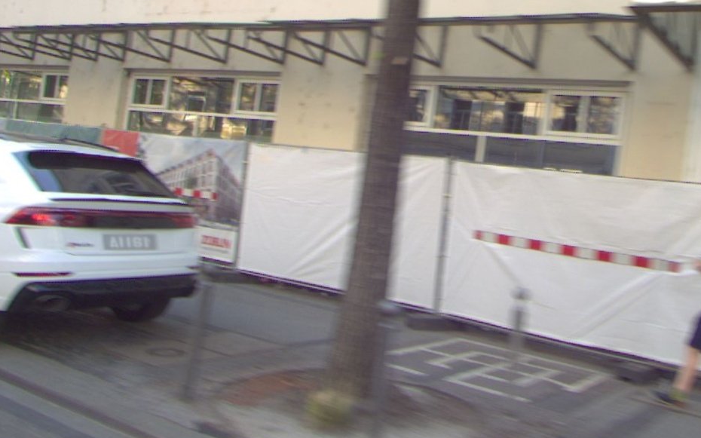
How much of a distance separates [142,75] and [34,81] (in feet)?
20.2

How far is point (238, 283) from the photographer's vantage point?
1106 centimetres

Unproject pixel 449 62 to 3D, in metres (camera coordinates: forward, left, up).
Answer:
(9.89, -1.35, 2.03)

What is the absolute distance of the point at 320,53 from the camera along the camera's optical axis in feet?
37.2

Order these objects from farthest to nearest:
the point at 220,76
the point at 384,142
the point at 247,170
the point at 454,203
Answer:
the point at 220,76 > the point at 247,170 > the point at 454,203 > the point at 384,142

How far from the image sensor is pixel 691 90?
7.92 m

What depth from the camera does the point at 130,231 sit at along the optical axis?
260 inches

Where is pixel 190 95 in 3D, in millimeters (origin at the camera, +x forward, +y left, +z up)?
(21702, 4413, 3352)

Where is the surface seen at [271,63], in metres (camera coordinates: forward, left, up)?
(11.93, 1.20, 2.35)

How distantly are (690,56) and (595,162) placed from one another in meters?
14.8

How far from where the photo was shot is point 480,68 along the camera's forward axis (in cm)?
960

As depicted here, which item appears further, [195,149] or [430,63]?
[195,149]

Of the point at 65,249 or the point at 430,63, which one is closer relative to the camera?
the point at 65,249

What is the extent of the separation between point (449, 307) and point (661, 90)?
346cm

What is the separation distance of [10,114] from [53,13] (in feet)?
8.05

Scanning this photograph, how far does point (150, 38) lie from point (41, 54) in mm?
4662

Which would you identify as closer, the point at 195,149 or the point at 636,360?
the point at 636,360

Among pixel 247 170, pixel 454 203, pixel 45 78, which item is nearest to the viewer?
pixel 454 203

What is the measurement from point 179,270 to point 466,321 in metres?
3.43

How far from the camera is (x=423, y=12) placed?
5.21m

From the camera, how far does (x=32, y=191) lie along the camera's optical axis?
627cm

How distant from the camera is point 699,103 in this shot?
25.8 ft

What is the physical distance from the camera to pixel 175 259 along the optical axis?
22.8 feet
